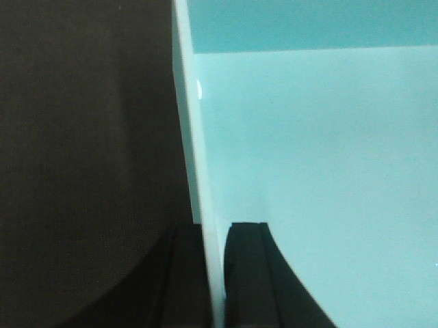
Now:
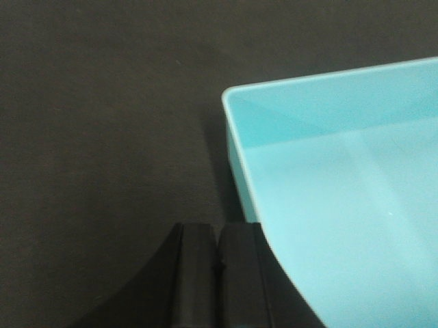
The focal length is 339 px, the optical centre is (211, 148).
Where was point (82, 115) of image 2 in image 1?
out of view
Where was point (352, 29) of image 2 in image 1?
out of view
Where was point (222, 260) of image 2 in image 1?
on the gripper
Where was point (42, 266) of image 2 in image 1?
out of view
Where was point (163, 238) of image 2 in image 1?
[71, 223]
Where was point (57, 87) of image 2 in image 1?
out of view
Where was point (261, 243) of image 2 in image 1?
on the gripper
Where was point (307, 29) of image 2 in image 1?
out of view
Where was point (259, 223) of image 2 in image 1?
on the gripper
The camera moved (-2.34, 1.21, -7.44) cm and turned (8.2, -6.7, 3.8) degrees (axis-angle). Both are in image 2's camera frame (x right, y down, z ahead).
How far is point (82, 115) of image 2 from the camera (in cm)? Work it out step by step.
Match in image 1: out of view, so can't triangulate
Depth ≈ 40.7 cm
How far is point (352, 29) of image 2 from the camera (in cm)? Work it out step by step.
Match in image 1: out of view, so can't triangulate
Depth ≈ 50.8 cm
